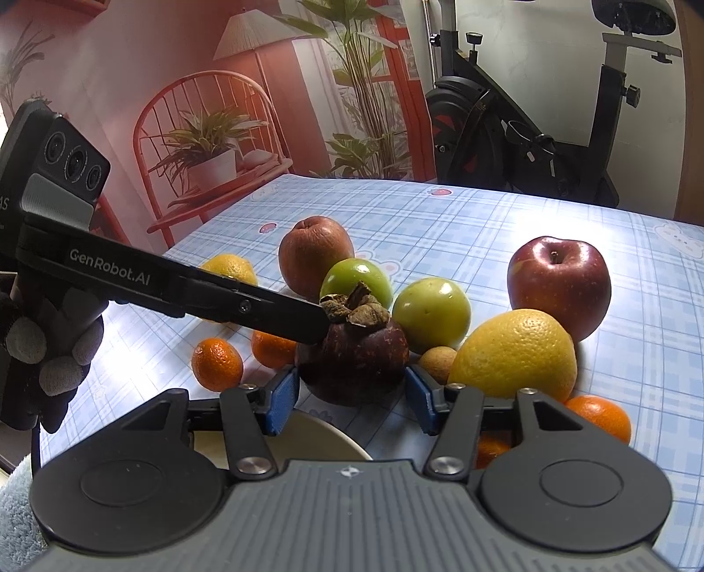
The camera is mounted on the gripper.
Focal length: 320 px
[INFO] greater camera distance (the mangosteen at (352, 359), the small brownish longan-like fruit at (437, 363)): The small brownish longan-like fruit.
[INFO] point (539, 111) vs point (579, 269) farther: Point (539, 111).
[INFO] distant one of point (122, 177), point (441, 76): Point (441, 76).
